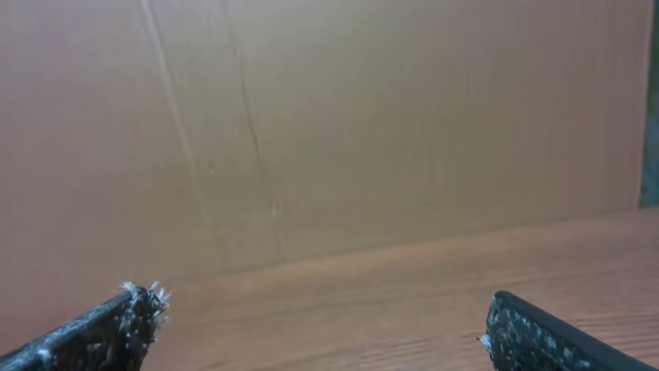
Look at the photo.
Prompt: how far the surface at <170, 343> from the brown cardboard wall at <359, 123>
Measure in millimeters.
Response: About 463 millimeters.

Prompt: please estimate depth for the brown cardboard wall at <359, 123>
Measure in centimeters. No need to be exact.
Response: The depth is 60 centimeters.

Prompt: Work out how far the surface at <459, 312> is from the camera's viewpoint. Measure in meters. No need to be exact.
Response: The camera is 0.43 meters from the surface at <459, 312>.

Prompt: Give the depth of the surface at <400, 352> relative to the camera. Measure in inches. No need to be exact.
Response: That's 15 inches.

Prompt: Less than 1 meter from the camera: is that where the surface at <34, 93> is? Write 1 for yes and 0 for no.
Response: 1

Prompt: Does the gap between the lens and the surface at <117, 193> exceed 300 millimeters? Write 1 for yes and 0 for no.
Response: 1

